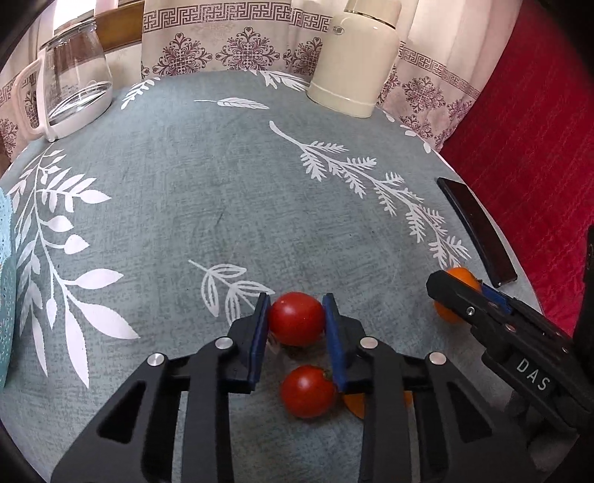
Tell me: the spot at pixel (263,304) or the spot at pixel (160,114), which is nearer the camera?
the spot at pixel (263,304)
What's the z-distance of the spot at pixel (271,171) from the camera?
approximately 19.3 cm
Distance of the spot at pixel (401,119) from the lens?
approximately 66.4 cm
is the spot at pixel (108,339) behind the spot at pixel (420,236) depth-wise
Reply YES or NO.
NO
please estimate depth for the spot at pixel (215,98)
approximately 26.9 cm
